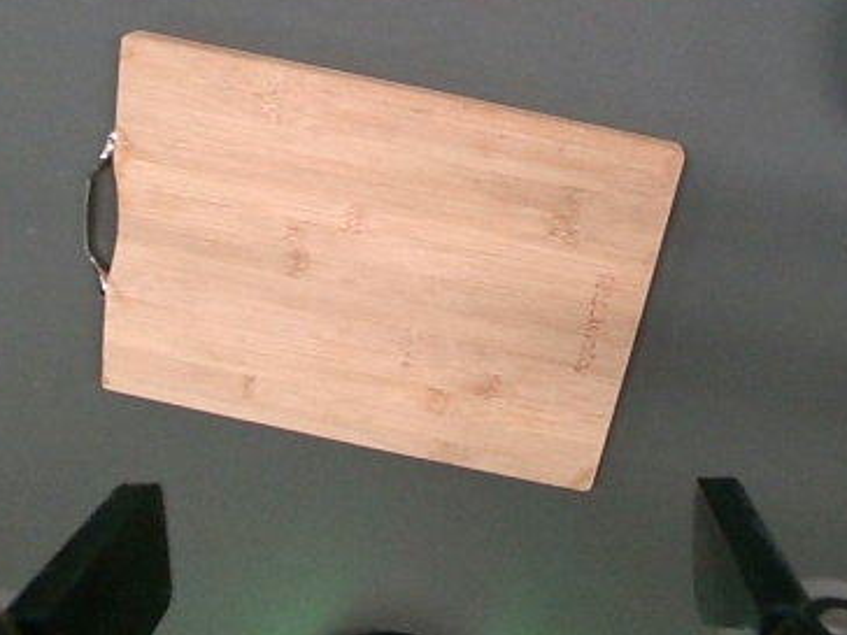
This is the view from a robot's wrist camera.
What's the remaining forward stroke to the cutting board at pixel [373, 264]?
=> 15.2 in forward.
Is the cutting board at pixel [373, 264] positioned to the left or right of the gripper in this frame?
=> That's left.
